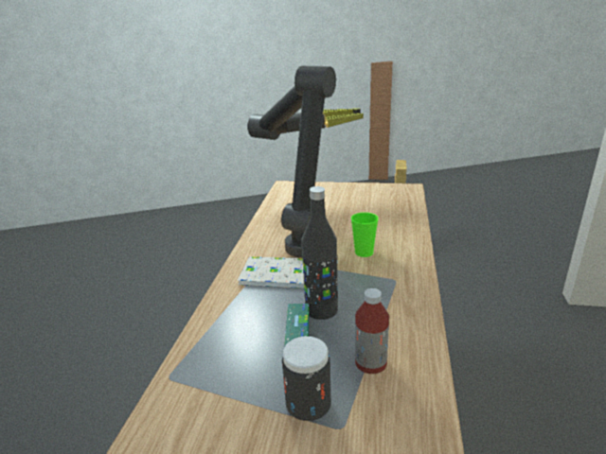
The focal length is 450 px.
Between point <374, 344> and the cup at <364, 233>, the one closer to the camera is point <374, 344>.
In this image, the depth of the book at <273, 272> is roughly one hundred seventeen centimetres.
The bottle at <371, 334> lies at roughly eighty-two centimetres from the camera.
The jar at <307, 378> has a depth from the camera of seventy-two centimetres.
The z-distance from the camera to point <293, 306> is ninety-nine centimetres.
Of point <342, 251> and point <451, 301>, nearest the camera position is point <342, 251>.
The Euclidean distance from the book at <273, 272> to the jar at <307, 378> measures forty-seven centimetres.
